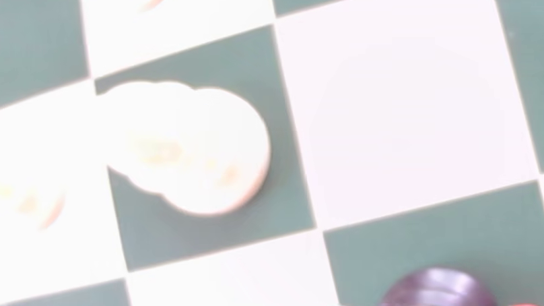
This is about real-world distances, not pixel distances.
| direct distance the spot at [359, 225]–the spot at [155, 284] | 3.9 cm |
| range to the spot at [336, 149] | 13.9 cm |
| distance from camera to the spot at [359, 225] | 13.7 cm |
| range the spot at [336, 149] to the spot at [326, 184] | 0.6 cm |
| the spot at [15, 246] distance to camera | 15.5 cm |
| closest to lens, the spot at [542, 11] or the spot at [48, 237] | the spot at [542, 11] |
| the spot at [155, 284] range from camera | 14.6 cm |
